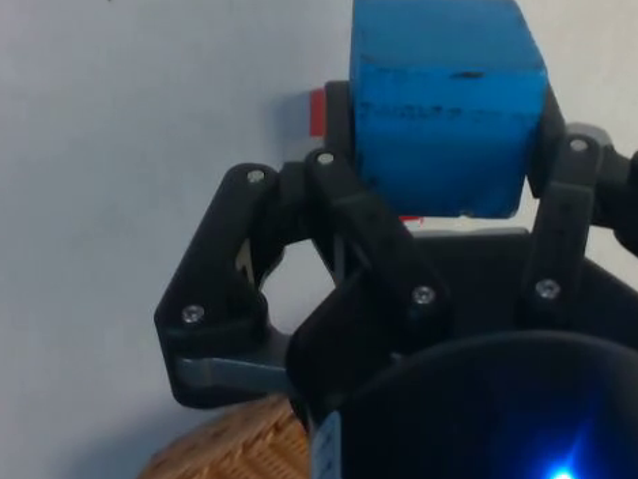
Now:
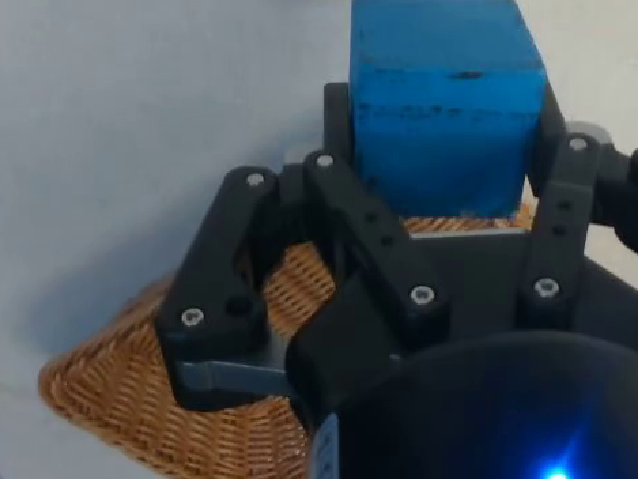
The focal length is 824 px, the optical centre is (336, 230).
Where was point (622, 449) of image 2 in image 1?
on the gripper
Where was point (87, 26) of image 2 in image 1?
[135, 234]
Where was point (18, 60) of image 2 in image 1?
[74, 260]
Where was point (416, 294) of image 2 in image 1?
moved
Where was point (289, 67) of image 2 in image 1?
[304, 263]
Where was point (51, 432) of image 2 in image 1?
out of view
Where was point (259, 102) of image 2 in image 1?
[278, 290]
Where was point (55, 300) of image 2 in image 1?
[91, 451]
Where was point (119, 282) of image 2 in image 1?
[149, 436]
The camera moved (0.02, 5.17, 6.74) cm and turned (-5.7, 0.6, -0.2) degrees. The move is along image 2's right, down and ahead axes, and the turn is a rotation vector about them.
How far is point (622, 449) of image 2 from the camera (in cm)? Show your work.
In image 1: it moves with the camera, so can't triangulate
Estimated depth ~ 10.5 cm
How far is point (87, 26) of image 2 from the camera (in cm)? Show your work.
In image 1: (135, 234)
Lens distortion: small
With the camera's turn undone = (135, 234) rotated by (5.7, -0.6, 0.2) degrees = (125, 151)
Parallax in y = 151 - 26 = 125 px
Pixels from centre = 151 - 230 = -79 px
Depth = (focal length * move down - pixels from centre * move ahead) / parallax = (824 * 5.17 - (-79) * 6.74) / 125 = (4260.08 - (-532.46)) / 125 = 4792.54 / 125 = 38.3 cm
